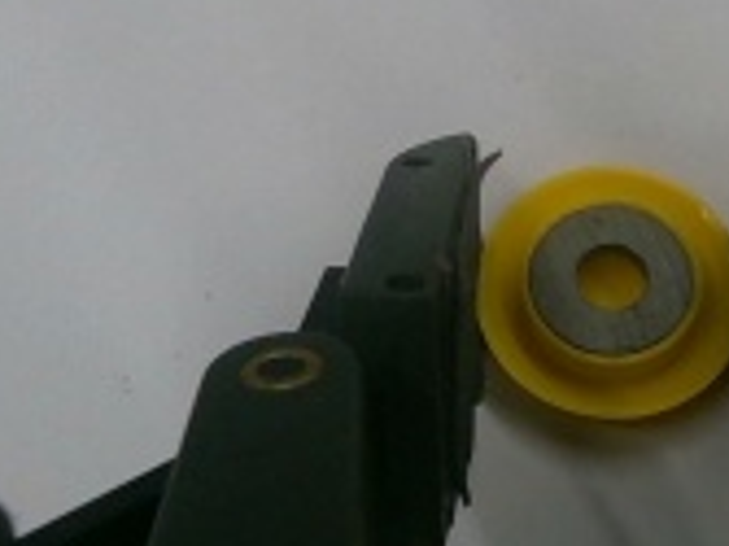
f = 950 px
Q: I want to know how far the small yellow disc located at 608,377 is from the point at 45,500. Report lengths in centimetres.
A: 6.1 centimeters
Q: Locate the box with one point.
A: I'd need a view that shows the box, and this one doesn't.
